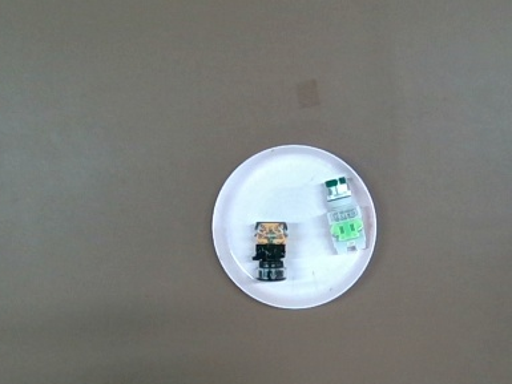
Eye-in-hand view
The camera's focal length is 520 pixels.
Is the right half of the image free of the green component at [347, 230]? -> No
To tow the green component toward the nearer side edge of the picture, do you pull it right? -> Yes
